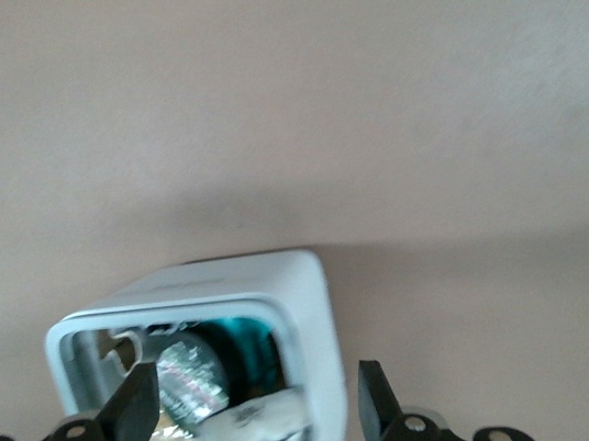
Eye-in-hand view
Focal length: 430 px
Query: quick check: the spot at pixel (464, 341) or the spot at pixel (155, 350) closer to cam?
Result: the spot at pixel (155, 350)
Query: Need the closer of the spot at pixel (573, 263) and the spot at pixel (231, 314) to the camera.
Result: the spot at pixel (231, 314)
Query: From where this photo was taken, how far away is the spot at pixel (81, 236)? Roughly is fine.
Result: 0.36 meters
Query: In three-dimensional space, how far apart are the spot at pixel (329, 162) and the spot at pixel (573, 263)? Roughly is fine.
Result: 0.18 meters
Query: distance from camera to the spot at pixel (329, 162)? Roughly is fine.
Result: 0.31 meters
Query: what's the real distance the spot at pixel (81, 236) to the spot at pixel (296, 70)
Roughly is fine.
Result: 0.23 meters
